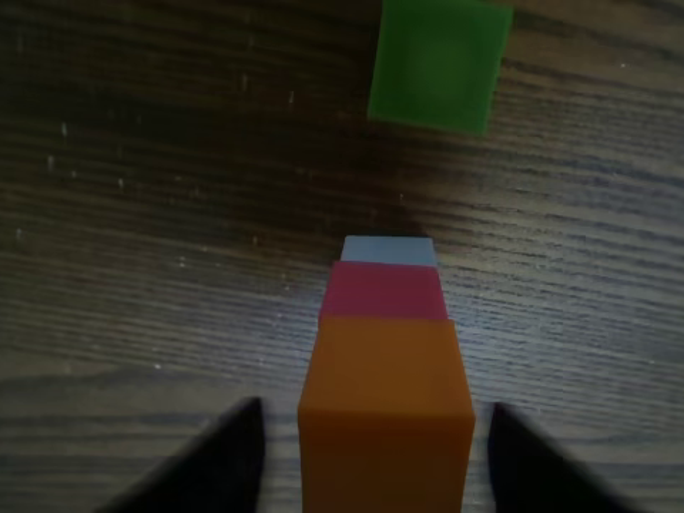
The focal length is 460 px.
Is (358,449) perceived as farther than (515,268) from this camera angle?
No

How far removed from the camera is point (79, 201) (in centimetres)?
14.1

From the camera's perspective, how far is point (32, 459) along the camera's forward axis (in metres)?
0.184

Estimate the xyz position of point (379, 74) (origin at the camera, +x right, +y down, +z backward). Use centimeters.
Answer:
(0.8, -3.8, -9.6)

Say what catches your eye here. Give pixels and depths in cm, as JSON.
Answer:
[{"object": "orange cube", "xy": [386, 374], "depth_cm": 7.7}, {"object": "nearby green cube", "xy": [439, 64], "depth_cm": 9.3}]

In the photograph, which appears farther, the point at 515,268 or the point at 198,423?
the point at 198,423

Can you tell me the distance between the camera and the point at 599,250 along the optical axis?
13.2 cm

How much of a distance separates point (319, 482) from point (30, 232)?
0.124 meters

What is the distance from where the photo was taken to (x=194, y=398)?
166mm

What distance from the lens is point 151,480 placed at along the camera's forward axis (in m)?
0.066

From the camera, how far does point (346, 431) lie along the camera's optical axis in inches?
2.80

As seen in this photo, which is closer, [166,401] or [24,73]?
[24,73]

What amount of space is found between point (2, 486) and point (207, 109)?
0.176 m

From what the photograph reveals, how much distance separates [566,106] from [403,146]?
0.044m

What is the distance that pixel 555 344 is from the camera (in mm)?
145

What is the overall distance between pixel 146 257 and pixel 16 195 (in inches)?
1.60

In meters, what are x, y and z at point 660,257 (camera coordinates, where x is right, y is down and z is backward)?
(0.095, 0.000, -0.131)

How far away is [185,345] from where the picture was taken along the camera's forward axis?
0.157 meters
